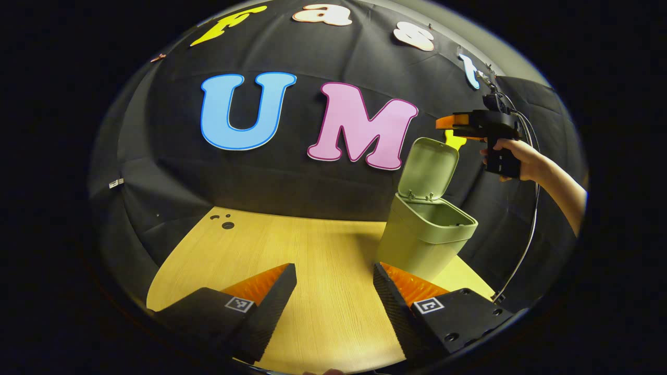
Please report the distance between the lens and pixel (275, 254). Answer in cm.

47.3 cm

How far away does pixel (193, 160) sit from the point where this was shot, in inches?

17.0 in

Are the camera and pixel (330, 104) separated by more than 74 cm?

no

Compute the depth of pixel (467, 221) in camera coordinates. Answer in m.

0.342 m

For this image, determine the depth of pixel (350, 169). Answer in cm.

57.0 cm

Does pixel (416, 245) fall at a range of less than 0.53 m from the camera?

yes

